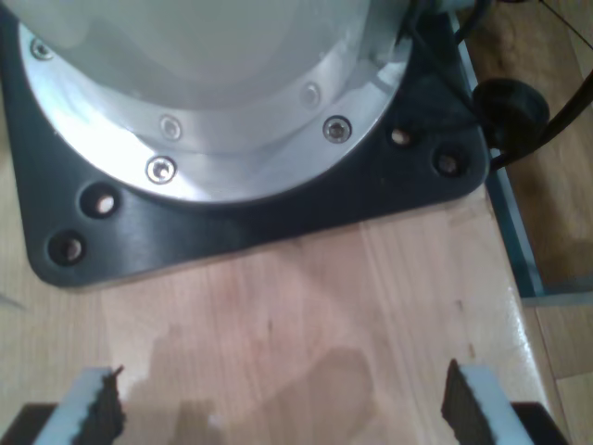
The depth of the worktop seen at (306, 316) is 17.9 cm.
In this image, the depth of point (490, 280) is roughly 18.1 cm.
A straight line from point (200, 127) to the worktop seen at (306, 316) would be 6.7 cm long.
From the lens, point (195, 236) is about 17.9 cm away.
